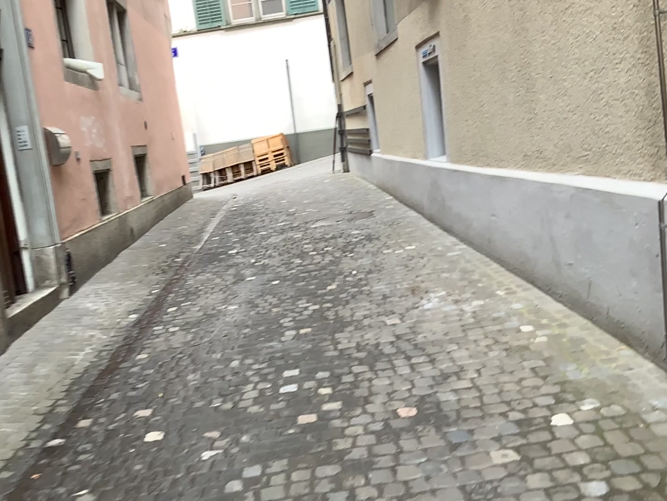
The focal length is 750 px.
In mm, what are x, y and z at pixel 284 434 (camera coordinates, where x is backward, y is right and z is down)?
(-3333, -215, 809)

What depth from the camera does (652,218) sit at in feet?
11.4

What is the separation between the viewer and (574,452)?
9.31ft

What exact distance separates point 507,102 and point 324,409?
8.47 feet

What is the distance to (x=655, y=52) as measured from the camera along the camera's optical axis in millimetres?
3222

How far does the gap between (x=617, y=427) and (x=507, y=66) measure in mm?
2680

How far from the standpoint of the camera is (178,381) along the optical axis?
418 cm

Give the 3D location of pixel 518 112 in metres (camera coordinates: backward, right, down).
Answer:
(-4.91, 1.20, -0.90)

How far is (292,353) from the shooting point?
4.36m

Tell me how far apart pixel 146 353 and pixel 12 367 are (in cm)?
84

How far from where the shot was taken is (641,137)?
348 cm

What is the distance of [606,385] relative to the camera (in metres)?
3.34

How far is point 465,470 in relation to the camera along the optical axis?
2819 mm

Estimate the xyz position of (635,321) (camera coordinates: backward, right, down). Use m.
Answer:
(-3.76, 1.47, 0.34)

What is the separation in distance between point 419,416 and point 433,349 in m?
0.82

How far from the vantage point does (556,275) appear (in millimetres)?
4833
